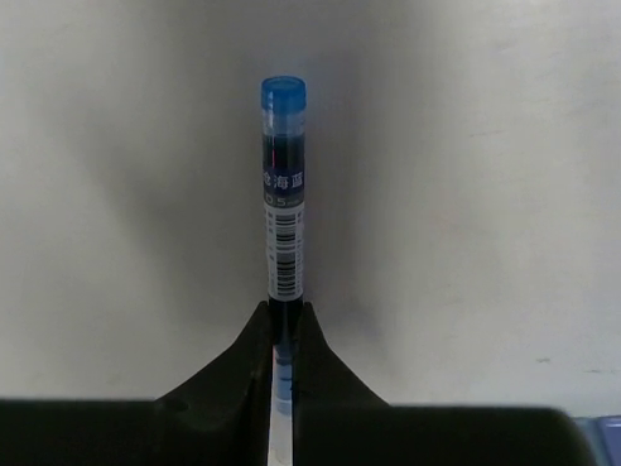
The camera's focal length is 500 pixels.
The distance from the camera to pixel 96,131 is 12.3 cm.
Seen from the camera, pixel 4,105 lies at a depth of 12.2 cm.
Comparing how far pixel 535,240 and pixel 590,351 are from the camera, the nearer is pixel 535,240.
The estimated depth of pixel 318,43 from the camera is 10.4 cm.
